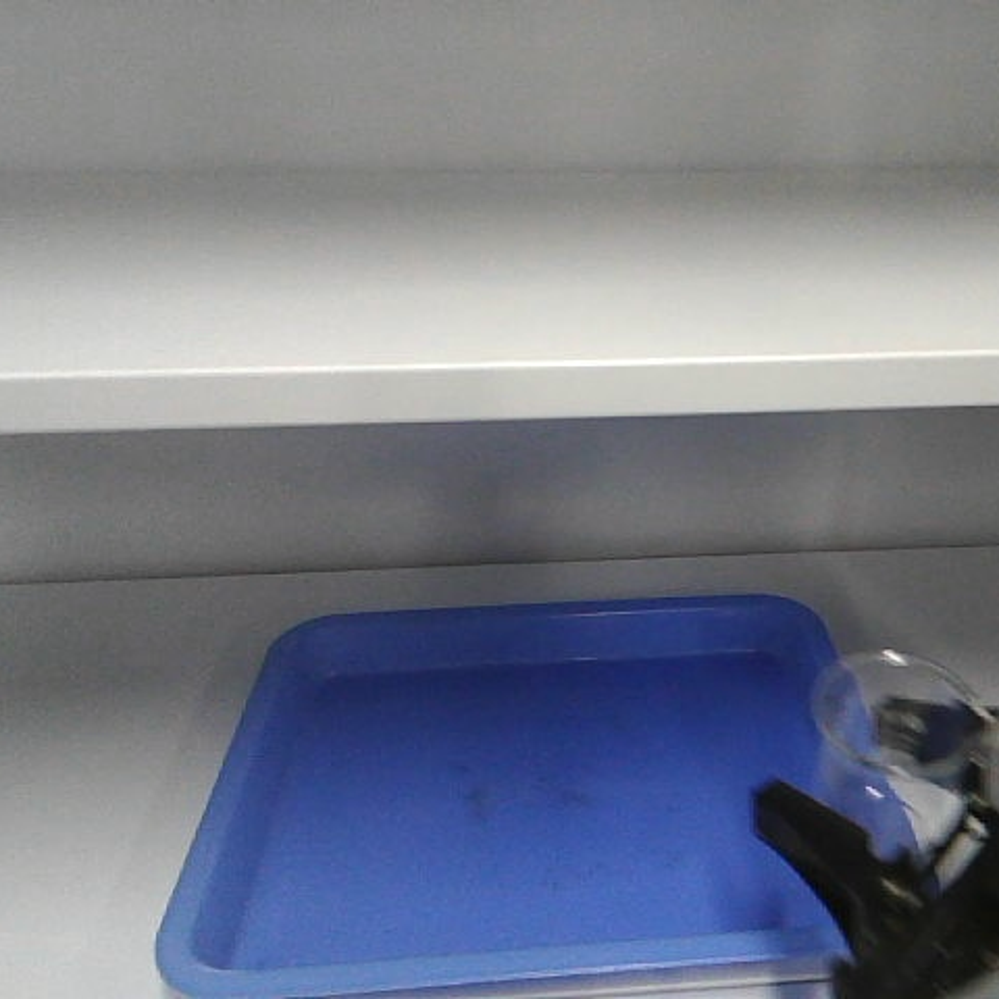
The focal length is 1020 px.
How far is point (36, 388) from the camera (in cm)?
30.6
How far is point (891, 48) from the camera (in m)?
0.636
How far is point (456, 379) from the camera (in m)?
0.317
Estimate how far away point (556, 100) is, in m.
0.633
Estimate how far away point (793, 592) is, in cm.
71.9
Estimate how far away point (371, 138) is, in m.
0.632
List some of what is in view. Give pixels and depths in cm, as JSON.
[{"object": "blue plastic tray", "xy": [560, 793], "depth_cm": 53.8}]
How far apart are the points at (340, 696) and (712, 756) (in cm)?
22.5
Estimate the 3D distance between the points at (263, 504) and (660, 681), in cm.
31.9
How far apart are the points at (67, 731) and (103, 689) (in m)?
0.038
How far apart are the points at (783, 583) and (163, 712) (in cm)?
40.6
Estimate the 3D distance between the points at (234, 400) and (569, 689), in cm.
34.4
